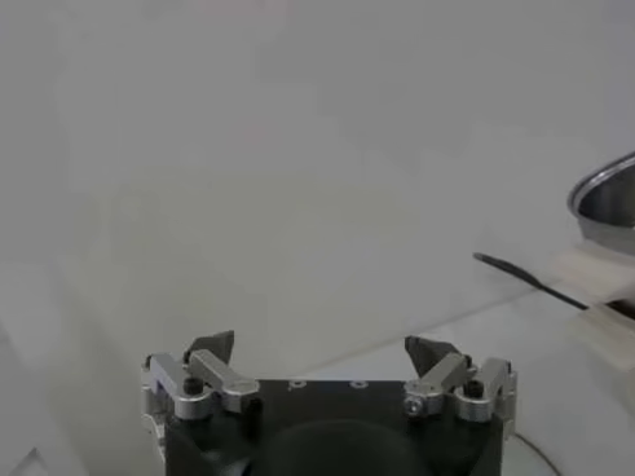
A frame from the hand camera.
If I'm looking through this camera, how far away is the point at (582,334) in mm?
373 mm, roughly.
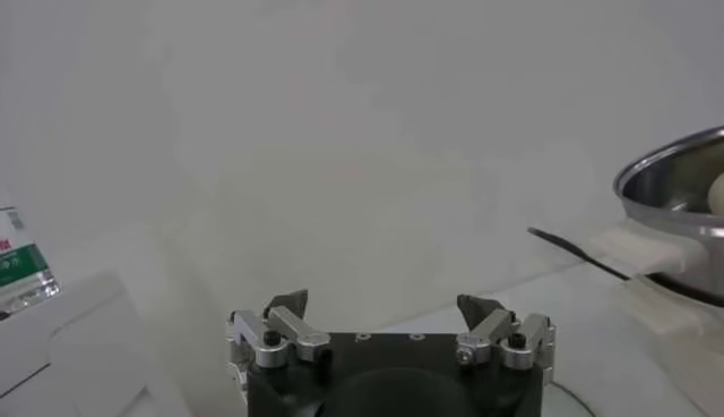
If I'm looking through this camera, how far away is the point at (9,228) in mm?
478 mm, roughly.
